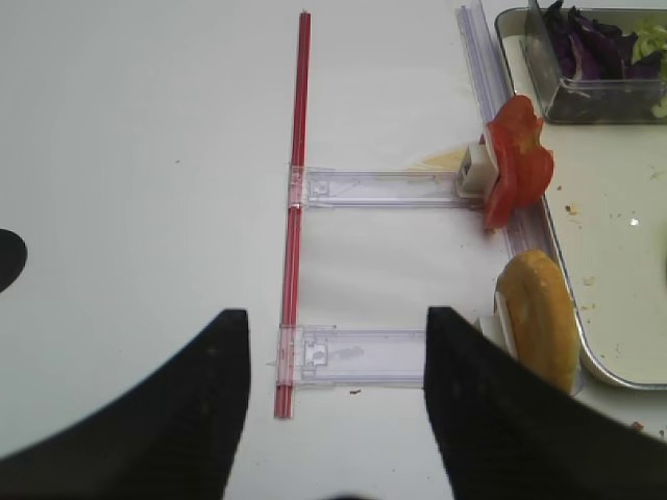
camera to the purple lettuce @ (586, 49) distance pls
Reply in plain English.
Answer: 17.7 inches from the camera.
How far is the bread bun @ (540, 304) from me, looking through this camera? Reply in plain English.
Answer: Approximately 10.1 inches.
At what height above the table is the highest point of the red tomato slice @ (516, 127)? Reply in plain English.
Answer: It reaches 2.2 inches.
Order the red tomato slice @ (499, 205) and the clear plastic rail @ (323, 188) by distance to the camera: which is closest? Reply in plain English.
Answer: The red tomato slice sits closer.
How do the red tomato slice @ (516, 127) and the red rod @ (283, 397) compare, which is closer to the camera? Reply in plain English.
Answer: It looks like the red rod is nearer.
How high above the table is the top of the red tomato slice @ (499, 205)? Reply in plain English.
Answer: Its top is 2.1 inches up.
